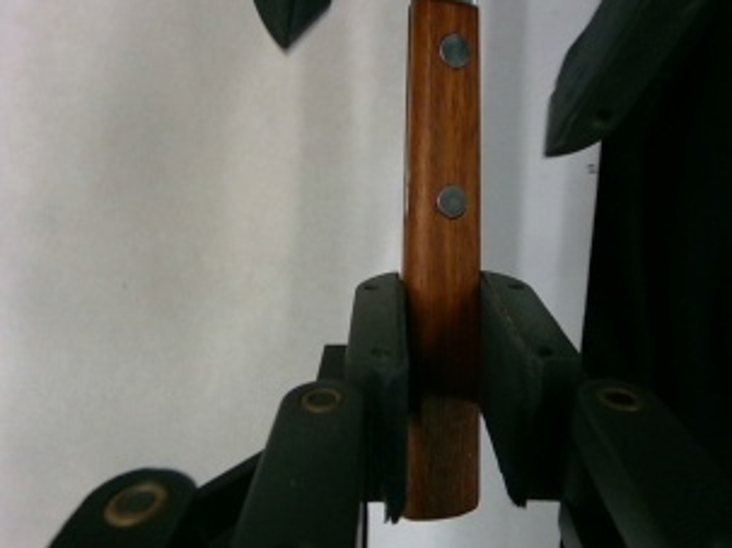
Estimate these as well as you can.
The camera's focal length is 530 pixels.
Given 8.4 cm, is the spot at (192,158) nearer the camera than that? (yes/no)
Answer:
no
Given 7.4 cm, is the spot at (525,220) nearer the camera than that? (yes/no)
Answer:
no
Given 9 cm, is the spot at (76,194) nearer the camera than that? (yes/no)
Answer:
no
Given 23 cm, is the spot at (68,189) nearer the camera than that? (yes/no)
Answer:
yes
Given 40 cm, is the spot at (163,189) nearer the camera than that? (yes/no)
Answer:
yes
